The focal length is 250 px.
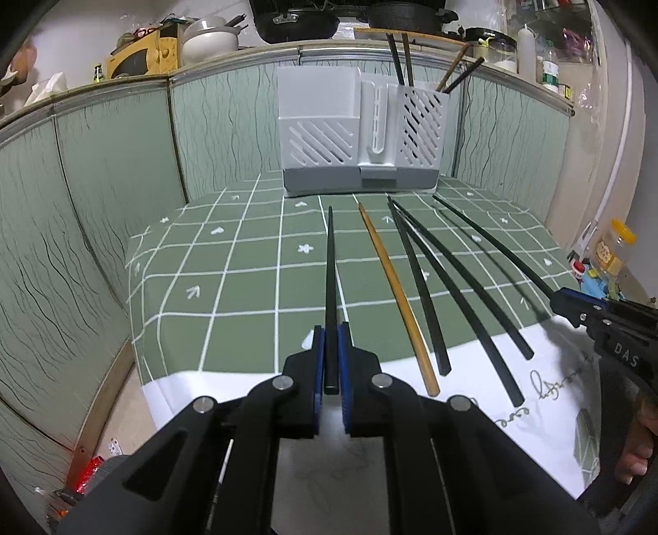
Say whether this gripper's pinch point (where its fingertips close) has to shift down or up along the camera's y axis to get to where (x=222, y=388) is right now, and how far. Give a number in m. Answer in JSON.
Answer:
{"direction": "down", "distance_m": 0.033}

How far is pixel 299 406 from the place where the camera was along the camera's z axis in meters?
0.071

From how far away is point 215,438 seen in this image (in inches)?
2.22

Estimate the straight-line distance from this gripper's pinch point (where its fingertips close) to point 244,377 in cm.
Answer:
5.6

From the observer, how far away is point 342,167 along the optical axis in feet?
1.045

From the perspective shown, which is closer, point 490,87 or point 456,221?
point 456,221

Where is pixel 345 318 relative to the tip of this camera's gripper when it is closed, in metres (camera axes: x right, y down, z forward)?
(0.012, -0.003, 0.044)

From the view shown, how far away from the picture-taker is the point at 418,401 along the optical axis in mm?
67

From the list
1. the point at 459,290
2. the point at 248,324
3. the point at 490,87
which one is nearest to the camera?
the point at 248,324

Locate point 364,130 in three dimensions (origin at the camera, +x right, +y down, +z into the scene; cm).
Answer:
(4.7, -18.9, 29.6)

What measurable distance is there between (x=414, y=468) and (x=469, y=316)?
0.154 metres

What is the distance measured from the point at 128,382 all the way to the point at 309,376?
0.804 metres

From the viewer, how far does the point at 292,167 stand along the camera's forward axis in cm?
31.0

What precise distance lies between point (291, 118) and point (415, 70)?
0.492m

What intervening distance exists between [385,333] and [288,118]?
0.885ft

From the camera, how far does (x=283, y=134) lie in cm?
28.0

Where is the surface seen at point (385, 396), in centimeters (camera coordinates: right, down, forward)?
(1.8, 3.9, 7.1)

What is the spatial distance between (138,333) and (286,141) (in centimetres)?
28.0

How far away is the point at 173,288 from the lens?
0.191 metres

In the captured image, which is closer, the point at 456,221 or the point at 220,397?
the point at 220,397

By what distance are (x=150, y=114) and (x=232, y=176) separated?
368mm

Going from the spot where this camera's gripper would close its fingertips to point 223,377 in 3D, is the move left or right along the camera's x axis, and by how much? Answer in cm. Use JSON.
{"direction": "left", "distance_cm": 6.2}

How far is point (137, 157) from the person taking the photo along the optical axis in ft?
1.708

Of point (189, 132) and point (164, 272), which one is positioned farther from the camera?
point (189, 132)

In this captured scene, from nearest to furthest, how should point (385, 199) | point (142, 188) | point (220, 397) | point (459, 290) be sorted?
point (220, 397) → point (459, 290) → point (385, 199) → point (142, 188)

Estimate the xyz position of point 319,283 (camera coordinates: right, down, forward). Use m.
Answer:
(-0.007, 0.009, 0.199)

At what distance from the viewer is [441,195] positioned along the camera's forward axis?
365 mm
